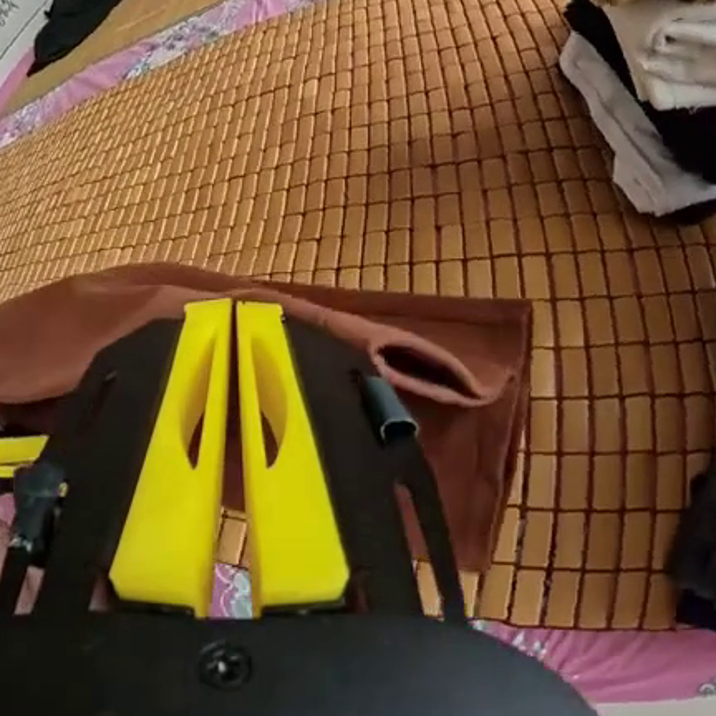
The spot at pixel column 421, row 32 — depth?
0.596 metres
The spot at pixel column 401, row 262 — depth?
0.470 metres
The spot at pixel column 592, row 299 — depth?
0.401 metres
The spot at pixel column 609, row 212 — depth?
0.421 metres
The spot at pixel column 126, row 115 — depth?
0.803 metres
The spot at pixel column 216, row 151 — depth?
0.640 metres
